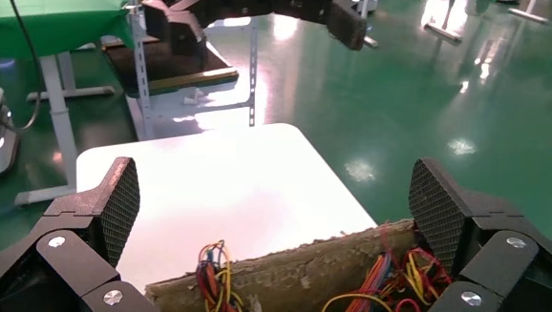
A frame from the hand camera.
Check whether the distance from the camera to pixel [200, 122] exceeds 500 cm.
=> no
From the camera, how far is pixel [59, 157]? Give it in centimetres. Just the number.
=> 196.4
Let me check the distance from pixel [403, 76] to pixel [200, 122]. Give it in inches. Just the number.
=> 67.9
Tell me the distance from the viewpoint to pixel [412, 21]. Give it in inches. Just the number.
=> 169.8
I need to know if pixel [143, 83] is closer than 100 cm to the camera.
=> no
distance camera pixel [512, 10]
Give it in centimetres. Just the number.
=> 474.7
